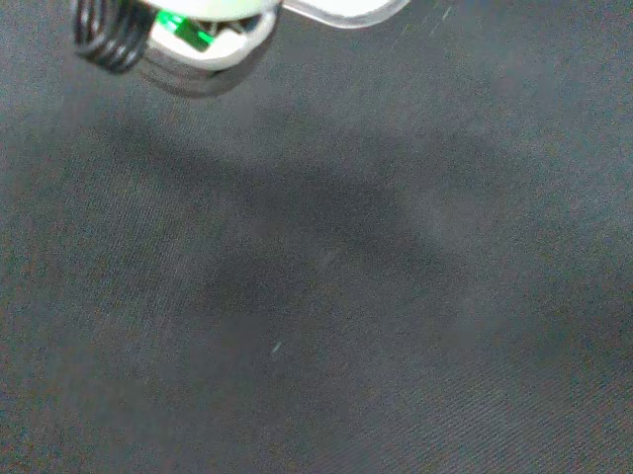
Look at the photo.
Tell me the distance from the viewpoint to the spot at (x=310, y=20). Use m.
Roughly 0.197 meters.
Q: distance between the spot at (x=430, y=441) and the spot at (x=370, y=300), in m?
Roughly 0.034 meters.
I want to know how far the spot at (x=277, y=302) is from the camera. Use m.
Roughly 0.142 meters.
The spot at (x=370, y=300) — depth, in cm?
Roughly 14.5 centimeters.
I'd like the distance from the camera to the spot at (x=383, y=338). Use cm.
Roughly 14.1 centimeters.
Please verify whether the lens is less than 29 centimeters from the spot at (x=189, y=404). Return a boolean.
True
